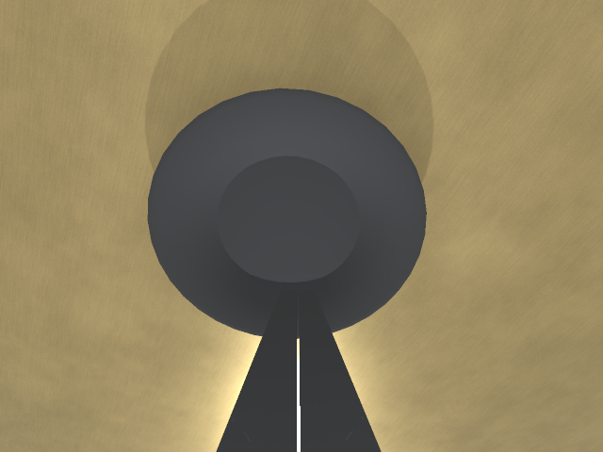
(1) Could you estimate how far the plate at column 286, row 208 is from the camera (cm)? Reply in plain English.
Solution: The camera is 17.4 cm from the plate at column 286, row 208.
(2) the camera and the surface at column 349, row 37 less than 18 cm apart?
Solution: yes
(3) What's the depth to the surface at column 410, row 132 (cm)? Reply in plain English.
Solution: The surface at column 410, row 132 sits about 16.0 cm away.
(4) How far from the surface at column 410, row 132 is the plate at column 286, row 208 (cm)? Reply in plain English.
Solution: Best guess: 7.8 cm.
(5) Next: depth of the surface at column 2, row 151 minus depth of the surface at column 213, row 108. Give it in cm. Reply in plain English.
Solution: It's 2.6 cm deeper.
